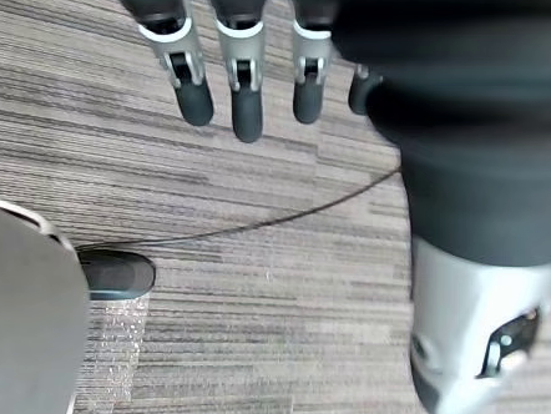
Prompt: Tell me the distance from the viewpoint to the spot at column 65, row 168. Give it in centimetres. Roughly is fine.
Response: 54 centimetres

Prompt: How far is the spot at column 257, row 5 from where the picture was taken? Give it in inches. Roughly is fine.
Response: 4 inches

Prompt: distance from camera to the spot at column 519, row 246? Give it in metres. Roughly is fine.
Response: 0.11 metres

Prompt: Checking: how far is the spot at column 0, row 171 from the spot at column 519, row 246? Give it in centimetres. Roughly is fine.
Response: 60 centimetres

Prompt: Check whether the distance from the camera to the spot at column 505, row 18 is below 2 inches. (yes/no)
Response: No

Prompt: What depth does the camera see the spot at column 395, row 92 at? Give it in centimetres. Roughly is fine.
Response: 9 centimetres

